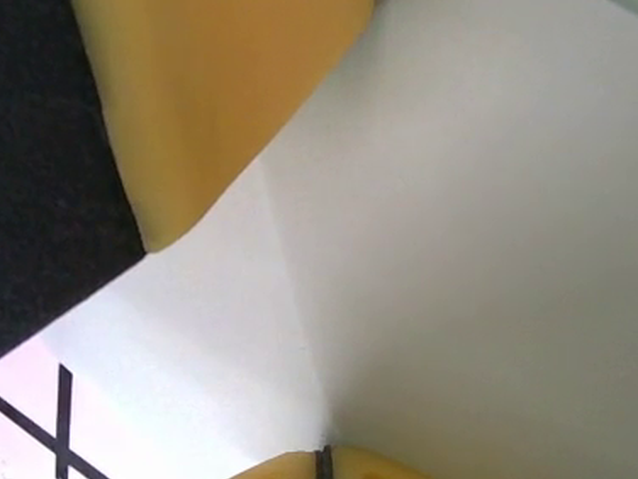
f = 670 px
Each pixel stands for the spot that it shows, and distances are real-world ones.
As the crow flies, the spot at pixel <333, 340> to the spot at pixel <554, 51> is 0.04 m.
The spot at pixel <482, 175> is at a depth of 0.07 m.
Between the spot at pixel <620, 252> and the spot at pixel <374, 427>, the one that comes first in depth is the spot at pixel <620, 252>.
Comparing the spot at pixel <554, 51> and the spot at pixel <333, 340>, the smaller distance from the camera belongs to the spot at pixel <554, 51>.
The straight-line distance between the spot at pixel <482, 175> and the spot at pixel <436, 243> is 0.01 m.
